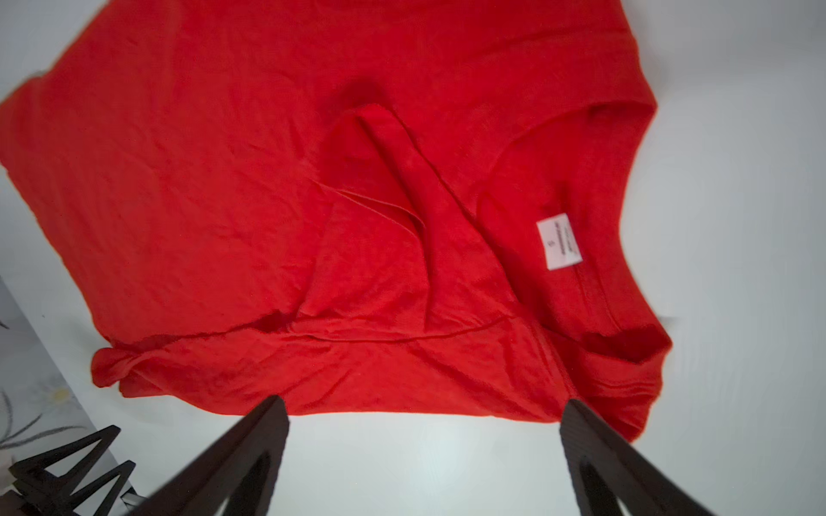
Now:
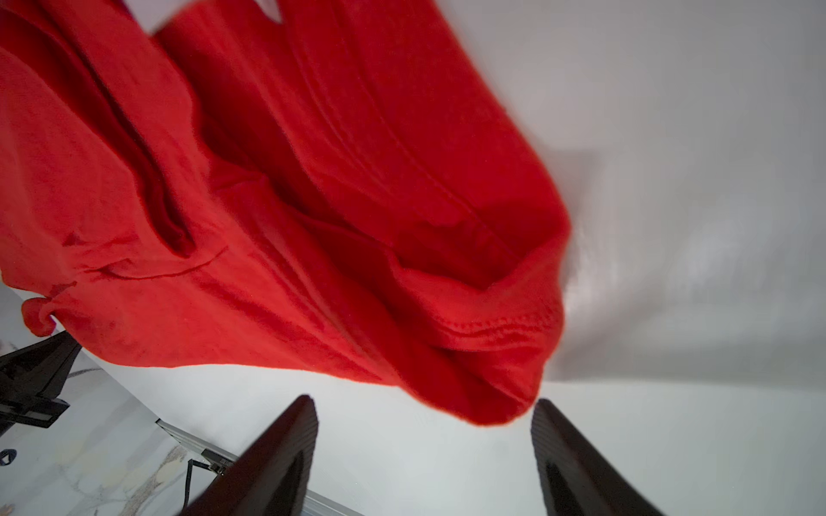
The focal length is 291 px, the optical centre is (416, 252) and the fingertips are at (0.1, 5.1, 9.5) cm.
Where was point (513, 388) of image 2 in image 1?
[633, 420]
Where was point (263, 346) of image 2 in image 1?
[435, 396]
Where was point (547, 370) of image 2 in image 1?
[651, 410]
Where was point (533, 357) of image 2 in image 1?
[647, 401]
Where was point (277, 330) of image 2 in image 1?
[465, 384]
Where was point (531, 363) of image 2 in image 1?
[646, 404]
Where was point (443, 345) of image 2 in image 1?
[594, 394]
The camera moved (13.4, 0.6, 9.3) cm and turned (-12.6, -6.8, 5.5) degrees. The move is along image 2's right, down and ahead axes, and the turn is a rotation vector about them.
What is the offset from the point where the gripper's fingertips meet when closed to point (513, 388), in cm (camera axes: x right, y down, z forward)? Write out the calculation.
In image 1: (633, 420)
Lens distortion: small
Corrected for the turn = (633, 420) rotated by (12.6, 6.8, -5.5) degrees = (681, 333)
Disparity in x = 681 - 513 = 168 px
Pixels from centre = 681 - 416 = 265 px
Depth = (focal length × move right - pixels from centre × move ahead) / disparity = (291 × 13.4 - 265 × 9.3) / 168 = (3899.4 - 2464.5) / 168 = 1434.9 / 168 = 8.5 cm
Right of the camera ≈ 2.8 cm
Down from the camera ≈ 3.7 cm
From the fingertips = (right, down, depth) - fingertips = (2.8, 3.7, 8.5) - (0.1, 5.1, 9.5) = (2.7, -1.4, -1.0) cm
Would the fingertips close on that exact spot? maybe
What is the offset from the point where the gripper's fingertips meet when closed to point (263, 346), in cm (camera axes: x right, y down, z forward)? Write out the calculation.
In image 1: (435, 396)
Lens distortion: small
Corrected for the turn = (435, 396) rotated by (12.6, 6.8, -5.5) degrees = (477, 321)
Disparity in x = 477 - 263 = 214 px
Pixels from centre = 477 - 416 = 61 px
Depth = (focal length × move right - pixels from centre × move ahead) / disparity = (291 × 13.4 - 61 × 9.3) / 214 = (3899.4 - 567.3) / 214 = 3332.1 / 214 = 15.6 cm
Right of the camera ≈ -8.3 cm
Down from the camera ≈ 4.7 cm
From the fingertips = (right, down, depth) - fingertips = (-8.3, 4.7, 15.6) - (0.1, 5.1, 9.5) = (-8.4, -0.4, 6.1) cm
Would the fingertips close on that exact spot? no
